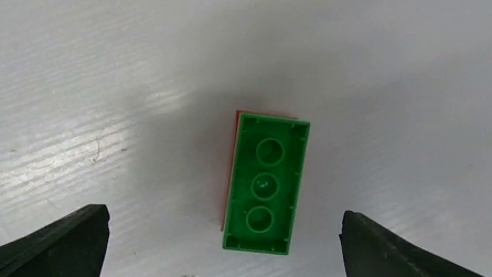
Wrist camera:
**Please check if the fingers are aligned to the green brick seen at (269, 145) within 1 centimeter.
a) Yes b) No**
b

